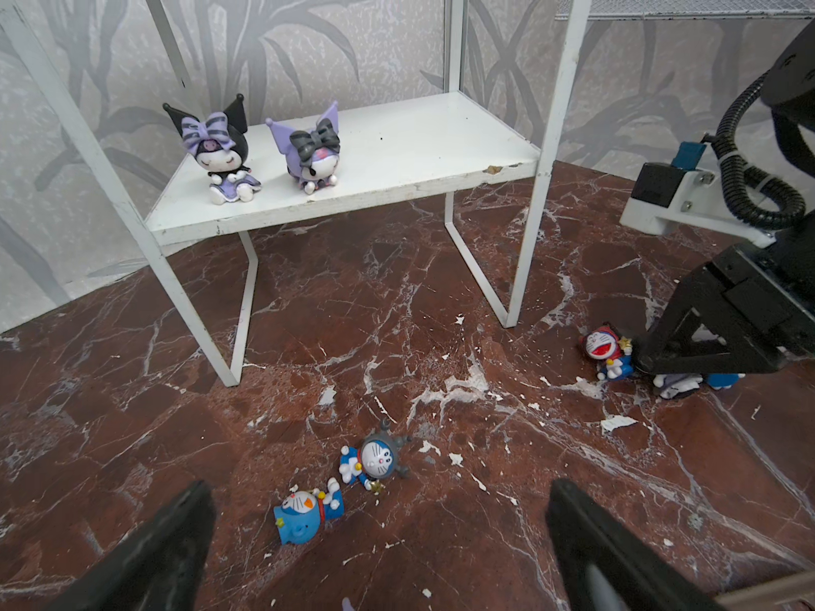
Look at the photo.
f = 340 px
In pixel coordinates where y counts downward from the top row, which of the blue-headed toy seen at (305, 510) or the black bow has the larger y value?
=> The blue-headed toy.
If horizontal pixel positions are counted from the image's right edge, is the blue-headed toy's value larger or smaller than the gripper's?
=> Larger.
